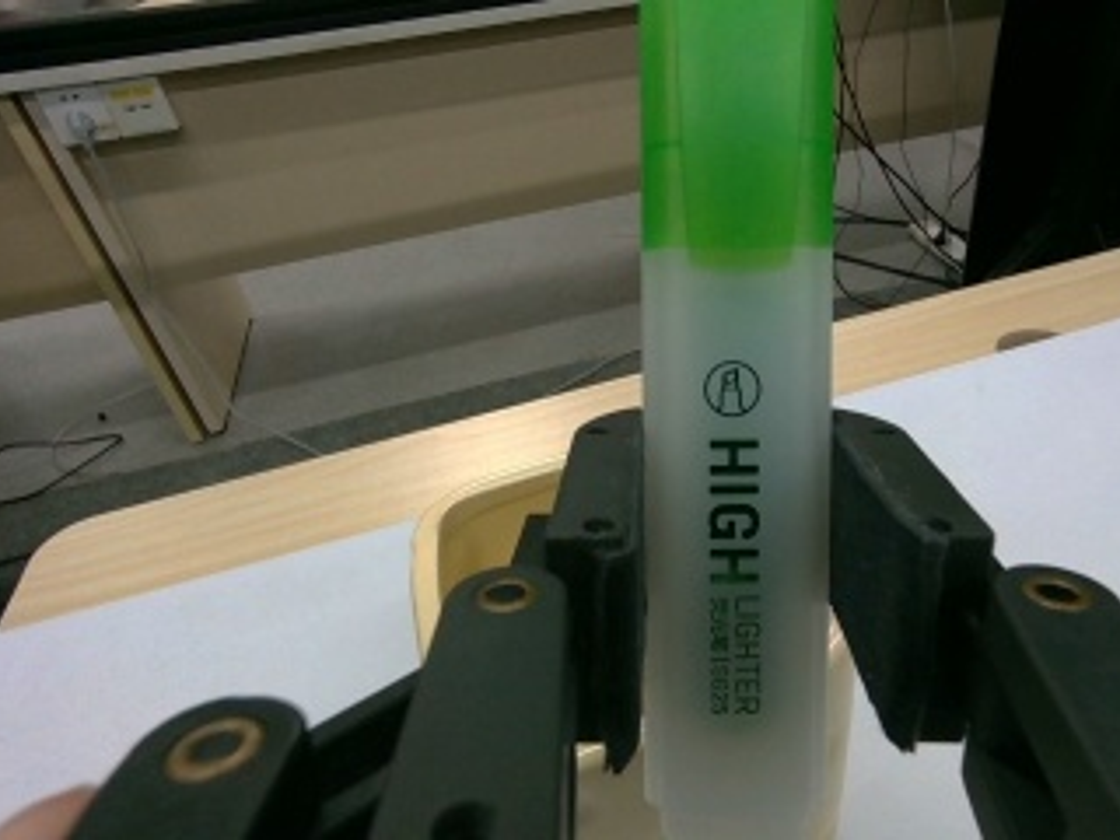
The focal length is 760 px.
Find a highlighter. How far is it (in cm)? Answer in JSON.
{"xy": [736, 54], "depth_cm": 8.3}
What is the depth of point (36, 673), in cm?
29.1
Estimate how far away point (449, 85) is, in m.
1.362
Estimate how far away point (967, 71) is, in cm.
176.1
